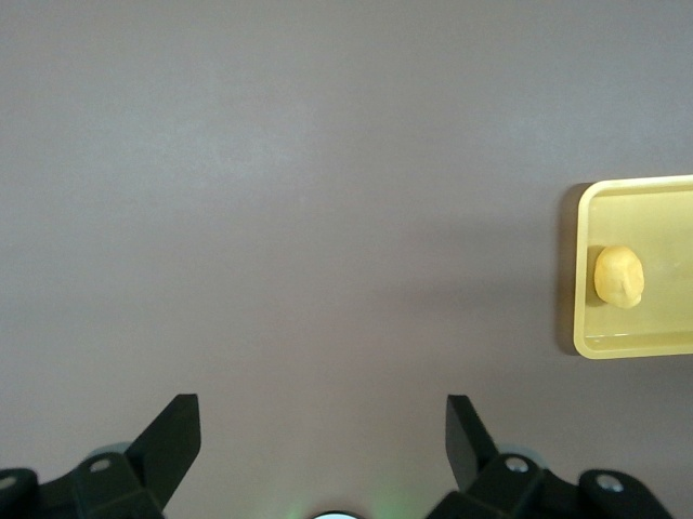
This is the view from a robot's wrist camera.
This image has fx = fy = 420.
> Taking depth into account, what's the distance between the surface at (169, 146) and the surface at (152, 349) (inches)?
12.3 inches
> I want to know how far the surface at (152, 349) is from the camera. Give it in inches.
25.8 inches
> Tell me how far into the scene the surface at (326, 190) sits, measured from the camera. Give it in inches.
23.8 inches
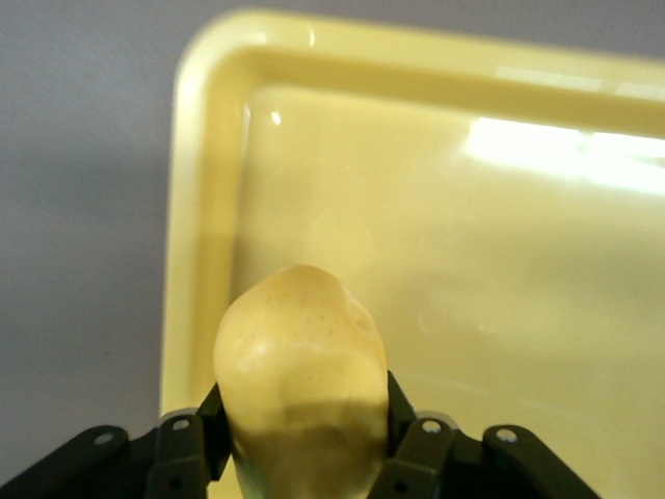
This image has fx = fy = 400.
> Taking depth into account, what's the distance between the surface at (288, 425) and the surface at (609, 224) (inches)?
7.8 inches
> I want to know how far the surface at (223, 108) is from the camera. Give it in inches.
8.0 inches
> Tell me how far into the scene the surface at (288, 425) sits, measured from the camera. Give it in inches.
4.6 inches
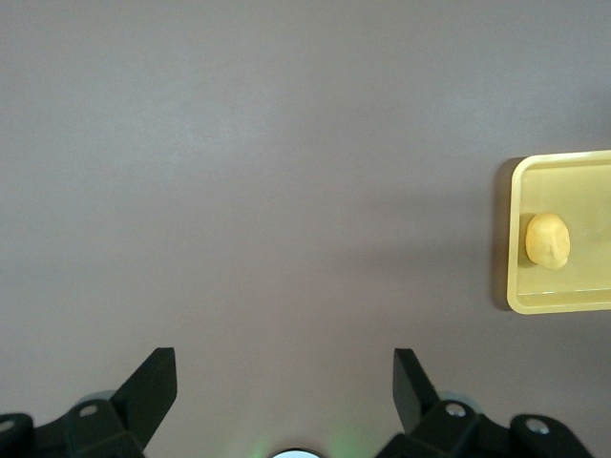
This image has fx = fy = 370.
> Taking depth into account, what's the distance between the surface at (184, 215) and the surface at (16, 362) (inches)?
17.0 inches
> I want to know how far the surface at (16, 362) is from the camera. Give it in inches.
26.7 inches
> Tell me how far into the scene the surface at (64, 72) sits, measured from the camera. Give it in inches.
22.7 inches
